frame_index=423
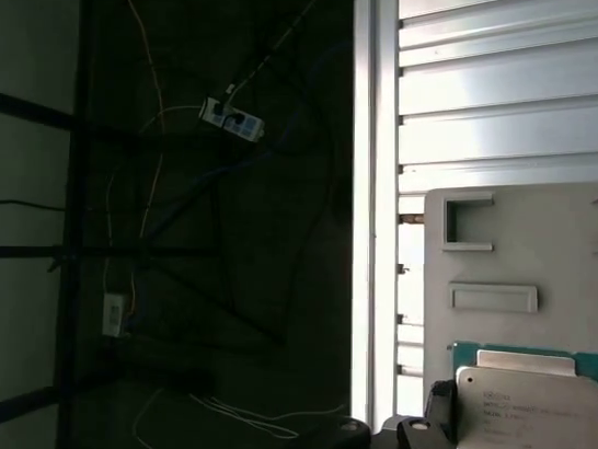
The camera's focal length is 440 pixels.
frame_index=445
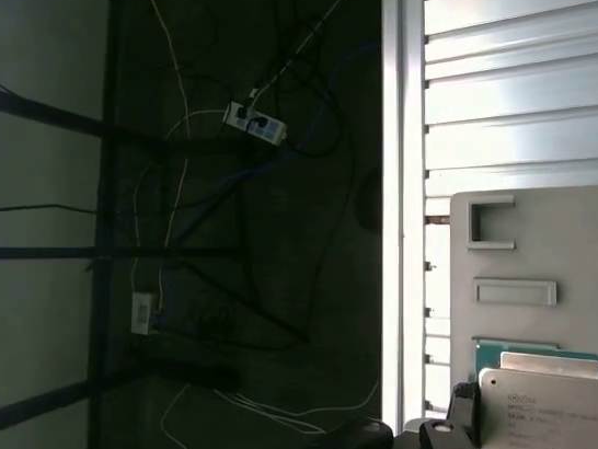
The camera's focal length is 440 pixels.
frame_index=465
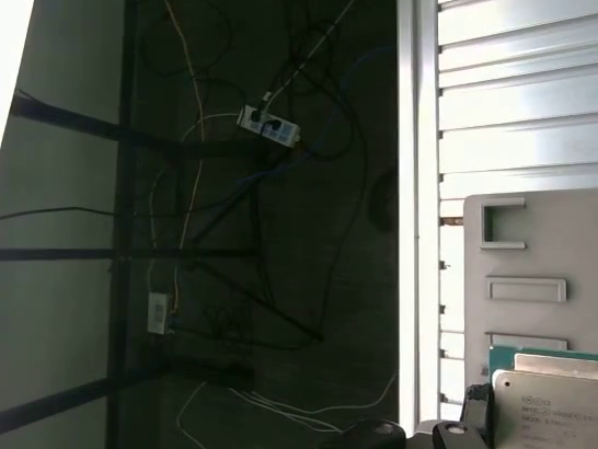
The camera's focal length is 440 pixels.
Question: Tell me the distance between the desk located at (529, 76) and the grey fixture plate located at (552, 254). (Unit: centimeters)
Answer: about 13.9 centimetres

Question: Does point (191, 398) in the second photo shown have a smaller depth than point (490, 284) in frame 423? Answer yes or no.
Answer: no

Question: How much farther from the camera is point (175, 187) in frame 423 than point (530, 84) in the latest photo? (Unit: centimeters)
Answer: 94.2 centimetres

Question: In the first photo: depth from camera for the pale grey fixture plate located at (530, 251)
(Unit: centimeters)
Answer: about 27.6 centimetres

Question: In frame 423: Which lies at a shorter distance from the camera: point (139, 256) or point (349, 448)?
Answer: point (349, 448)

